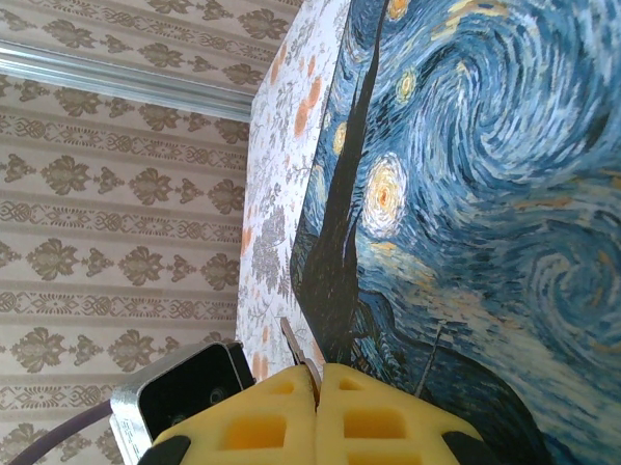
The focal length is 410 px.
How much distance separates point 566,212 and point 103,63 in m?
0.796

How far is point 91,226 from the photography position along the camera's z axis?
2.237ft

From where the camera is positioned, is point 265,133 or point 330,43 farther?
point 265,133

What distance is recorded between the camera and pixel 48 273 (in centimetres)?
64.9

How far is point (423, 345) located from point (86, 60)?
30.80 inches

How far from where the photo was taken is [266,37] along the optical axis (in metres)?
0.614

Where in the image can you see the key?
(292,340)

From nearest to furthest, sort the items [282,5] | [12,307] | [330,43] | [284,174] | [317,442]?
[317,442] < [330,43] < [284,174] < [282,5] < [12,307]

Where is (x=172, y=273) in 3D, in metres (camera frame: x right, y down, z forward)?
(-0.243, 0.072, 0.716)

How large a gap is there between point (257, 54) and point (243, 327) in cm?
43.4

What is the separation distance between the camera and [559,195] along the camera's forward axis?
6.4cm

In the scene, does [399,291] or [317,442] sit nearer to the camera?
[317,442]

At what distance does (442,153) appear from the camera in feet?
0.295

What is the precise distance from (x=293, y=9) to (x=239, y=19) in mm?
81

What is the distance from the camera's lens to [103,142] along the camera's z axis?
707 mm

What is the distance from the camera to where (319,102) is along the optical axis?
38.8cm

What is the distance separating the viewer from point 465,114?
3.34 inches

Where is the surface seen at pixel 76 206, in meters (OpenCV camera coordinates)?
(-0.395, -0.045, 0.678)
